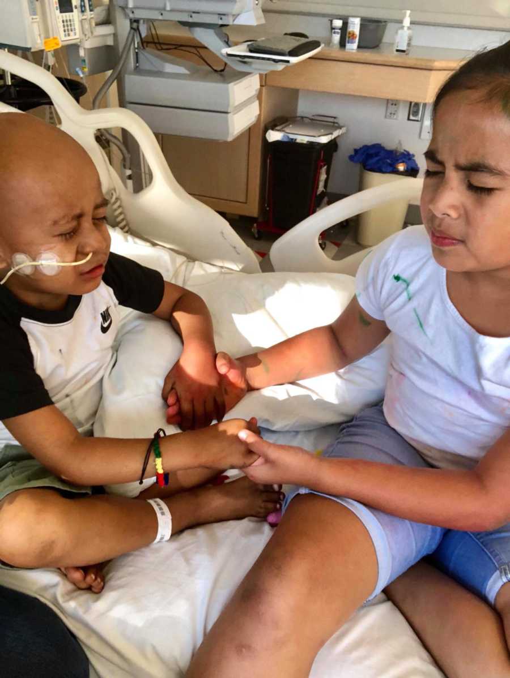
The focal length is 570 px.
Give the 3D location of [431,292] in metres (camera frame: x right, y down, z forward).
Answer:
(0.29, -0.08, 0.92)

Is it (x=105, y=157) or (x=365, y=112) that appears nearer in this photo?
(x=105, y=157)

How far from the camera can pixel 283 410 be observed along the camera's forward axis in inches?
43.8

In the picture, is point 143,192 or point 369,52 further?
point 369,52

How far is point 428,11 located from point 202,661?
3.12 meters

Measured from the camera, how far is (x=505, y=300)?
0.84m

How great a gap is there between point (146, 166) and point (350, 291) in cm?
100

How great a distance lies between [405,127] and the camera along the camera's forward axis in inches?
124

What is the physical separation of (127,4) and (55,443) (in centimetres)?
140

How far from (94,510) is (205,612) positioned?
0.23m

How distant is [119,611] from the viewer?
2.62ft

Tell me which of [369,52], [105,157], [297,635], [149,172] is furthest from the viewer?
[369,52]

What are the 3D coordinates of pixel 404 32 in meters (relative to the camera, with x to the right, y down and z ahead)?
(0.69, -1.42, 2.63)

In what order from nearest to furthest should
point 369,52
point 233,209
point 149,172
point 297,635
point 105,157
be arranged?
point 297,635 < point 105,157 < point 149,172 < point 369,52 < point 233,209

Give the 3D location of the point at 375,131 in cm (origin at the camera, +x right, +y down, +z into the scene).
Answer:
(68, -118, 321)

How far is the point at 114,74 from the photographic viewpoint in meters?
1.78

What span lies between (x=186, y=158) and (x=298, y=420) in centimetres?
223

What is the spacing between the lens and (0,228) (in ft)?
2.73

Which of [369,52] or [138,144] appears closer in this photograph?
[138,144]

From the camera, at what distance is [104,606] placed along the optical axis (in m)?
0.81

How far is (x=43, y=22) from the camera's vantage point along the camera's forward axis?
59.3 inches

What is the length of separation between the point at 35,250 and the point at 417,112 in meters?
2.76

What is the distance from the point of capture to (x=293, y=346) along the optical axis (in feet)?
3.78
